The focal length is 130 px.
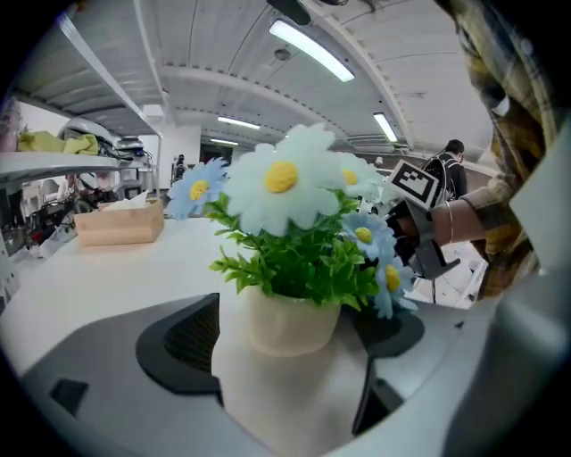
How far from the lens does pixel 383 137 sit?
9.769 feet

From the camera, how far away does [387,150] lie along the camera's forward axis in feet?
10.878

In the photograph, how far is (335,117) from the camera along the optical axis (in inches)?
113.95

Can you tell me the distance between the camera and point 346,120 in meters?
2.869

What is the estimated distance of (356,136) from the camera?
360.1cm

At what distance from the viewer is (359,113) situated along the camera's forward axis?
7.869ft

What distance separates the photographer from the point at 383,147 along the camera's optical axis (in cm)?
328.3

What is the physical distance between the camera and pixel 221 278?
199 mm

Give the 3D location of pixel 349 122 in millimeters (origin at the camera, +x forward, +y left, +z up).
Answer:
(2969, -1648, 2902)

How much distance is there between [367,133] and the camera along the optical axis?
3234 millimetres

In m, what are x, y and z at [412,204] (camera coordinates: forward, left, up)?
(0.141, -0.164, 0.031)

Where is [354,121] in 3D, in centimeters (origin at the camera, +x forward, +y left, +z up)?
(283.4, -174.0, 283.6)
